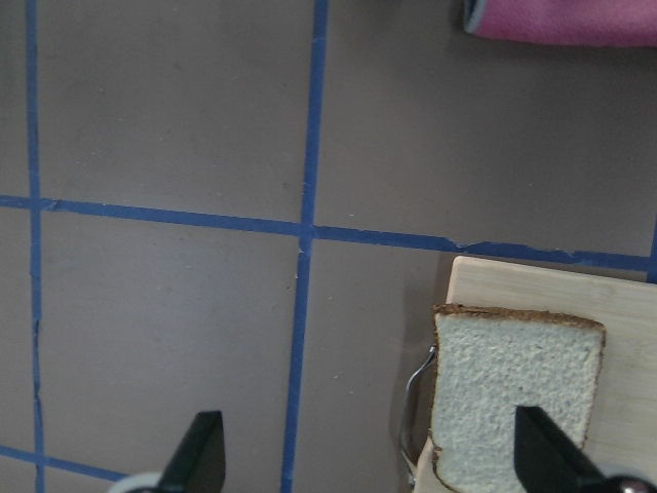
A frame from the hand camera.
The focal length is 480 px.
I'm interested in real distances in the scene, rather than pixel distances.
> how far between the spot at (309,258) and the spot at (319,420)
Estimated: 5.0 inches.
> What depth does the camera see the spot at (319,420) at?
14.6 inches from the camera.
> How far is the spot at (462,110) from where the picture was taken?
I'd say 12.5 inches.
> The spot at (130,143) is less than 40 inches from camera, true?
Yes.
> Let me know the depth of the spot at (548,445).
It's 4.8 inches away.
